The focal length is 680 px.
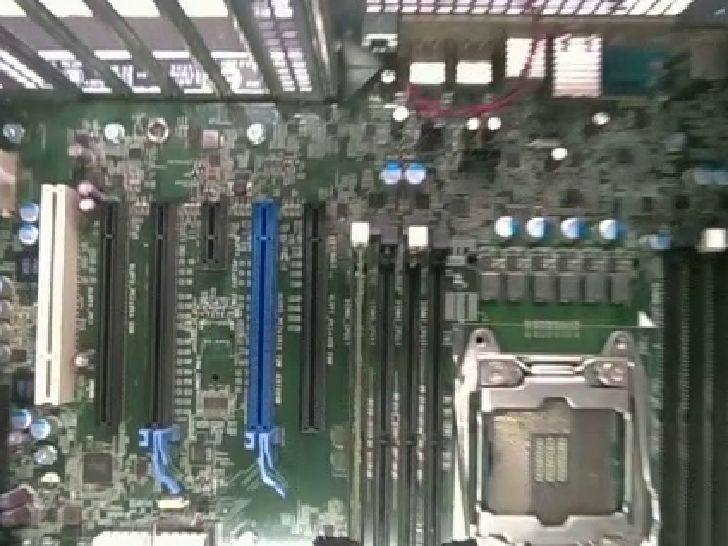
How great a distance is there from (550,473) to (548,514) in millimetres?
16

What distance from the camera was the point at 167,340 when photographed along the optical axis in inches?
10.77

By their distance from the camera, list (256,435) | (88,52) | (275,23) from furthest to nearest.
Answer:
1. (256,435)
2. (88,52)
3. (275,23)

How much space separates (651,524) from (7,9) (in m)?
0.292

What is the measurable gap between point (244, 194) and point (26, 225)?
0.289 feet

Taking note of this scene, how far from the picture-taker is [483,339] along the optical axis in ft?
0.895

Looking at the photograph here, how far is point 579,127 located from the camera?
28.0 centimetres

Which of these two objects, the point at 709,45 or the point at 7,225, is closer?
the point at 709,45

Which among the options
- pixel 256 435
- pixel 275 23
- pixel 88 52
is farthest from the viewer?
pixel 256 435

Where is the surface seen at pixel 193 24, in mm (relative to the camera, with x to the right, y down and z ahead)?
(-53, -77, 214)

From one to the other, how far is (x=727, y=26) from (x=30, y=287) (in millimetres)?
288

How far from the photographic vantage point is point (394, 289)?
27.5cm

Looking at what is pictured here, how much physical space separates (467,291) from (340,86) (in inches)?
3.89

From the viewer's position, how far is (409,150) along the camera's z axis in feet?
0.921

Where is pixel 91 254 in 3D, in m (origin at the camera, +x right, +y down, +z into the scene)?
(-0.112, -0.007, 0.278)

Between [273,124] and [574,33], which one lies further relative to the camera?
[273,124]

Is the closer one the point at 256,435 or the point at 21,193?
the point at 256,435

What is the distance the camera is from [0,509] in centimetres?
26.1

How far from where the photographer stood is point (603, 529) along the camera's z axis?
0.861 ft

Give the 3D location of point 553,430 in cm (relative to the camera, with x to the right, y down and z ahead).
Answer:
(7.6, 6.3, 26.7)

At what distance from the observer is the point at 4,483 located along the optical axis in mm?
267

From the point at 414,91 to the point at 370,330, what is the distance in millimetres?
99

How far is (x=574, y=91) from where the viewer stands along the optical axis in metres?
0.252
